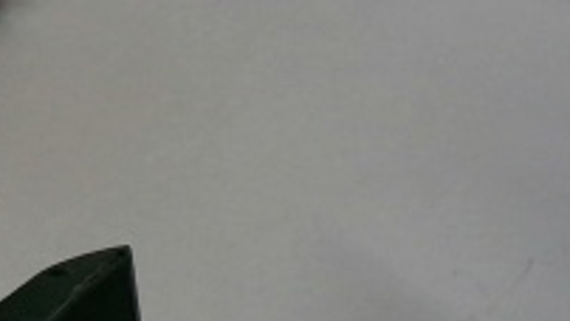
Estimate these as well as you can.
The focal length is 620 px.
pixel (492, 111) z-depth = 17cm.
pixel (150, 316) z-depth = 16cm.
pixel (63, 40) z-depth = 27cm.
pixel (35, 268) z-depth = 19cm.
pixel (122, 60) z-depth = 25cm.
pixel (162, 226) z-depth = 18cm.
